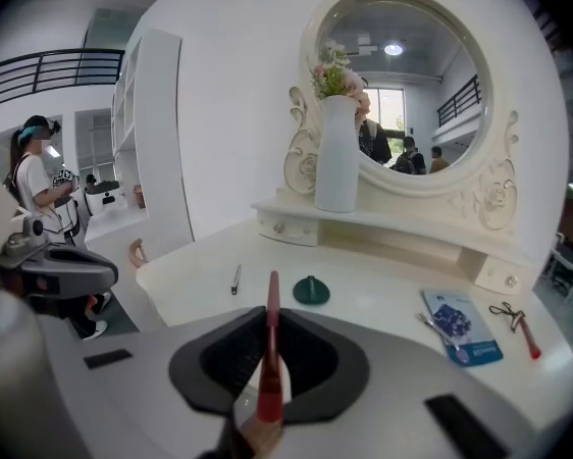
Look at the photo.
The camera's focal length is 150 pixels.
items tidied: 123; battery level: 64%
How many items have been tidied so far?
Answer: So far, 123 items have been tidied.
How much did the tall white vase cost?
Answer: Can't tell from a photo.
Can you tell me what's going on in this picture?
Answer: A gripper holds a red, stick-like object in front of a white dressing table with an oval mirror, a vase of flowers and a few small items, while a person in a cap stands off to the left.
The thin dark-red stick seen at [270, 335] and the surface at [269, 105]: distance in cm?
Answer: 58.1 cm
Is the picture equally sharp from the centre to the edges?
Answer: No, the edges look blurrier.
